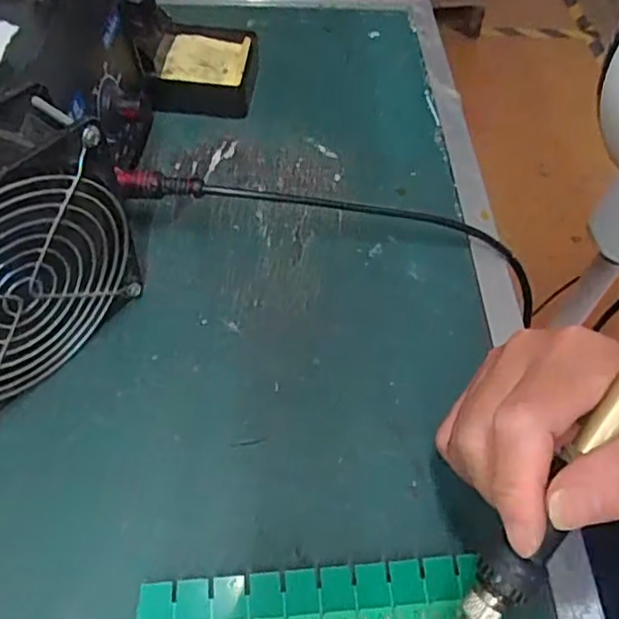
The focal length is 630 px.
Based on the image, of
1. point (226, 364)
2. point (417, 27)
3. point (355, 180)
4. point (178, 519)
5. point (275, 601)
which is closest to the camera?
point (275, 601)

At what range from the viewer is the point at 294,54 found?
47.2 cm

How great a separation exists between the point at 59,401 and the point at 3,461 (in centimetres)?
3.5

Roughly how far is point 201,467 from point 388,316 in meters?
0.13

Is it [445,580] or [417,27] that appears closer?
[445,580]

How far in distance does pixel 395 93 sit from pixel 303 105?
0.07 m

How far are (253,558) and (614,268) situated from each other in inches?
27.79

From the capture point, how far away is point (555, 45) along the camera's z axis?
1.87 m

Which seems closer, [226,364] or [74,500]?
[74,500]

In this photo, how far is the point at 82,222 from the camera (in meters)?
0.27

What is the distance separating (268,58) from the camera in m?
0.46

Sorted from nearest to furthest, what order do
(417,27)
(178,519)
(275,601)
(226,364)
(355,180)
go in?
1. (275,601)
2. (178,519)
3. (226,364)
4. (355,180)
5. (417,27)

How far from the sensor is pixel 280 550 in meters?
0.28

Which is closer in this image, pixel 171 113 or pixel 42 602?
pixel 42 602

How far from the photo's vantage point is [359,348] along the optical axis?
33.3 centimetres

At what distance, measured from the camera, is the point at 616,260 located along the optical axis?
0.77 m

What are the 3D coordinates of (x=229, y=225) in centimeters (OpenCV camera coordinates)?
(-4.8, -5.1, 37.5)

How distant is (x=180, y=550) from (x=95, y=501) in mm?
43

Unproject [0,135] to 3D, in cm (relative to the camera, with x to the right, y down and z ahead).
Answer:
(-12.6, -7.1, 25.2)

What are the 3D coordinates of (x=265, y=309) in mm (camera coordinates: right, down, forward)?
(-24, 0, 344)

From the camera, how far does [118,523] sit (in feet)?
0.90

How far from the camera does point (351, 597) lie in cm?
25.6

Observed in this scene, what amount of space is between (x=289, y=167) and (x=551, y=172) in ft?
4.19
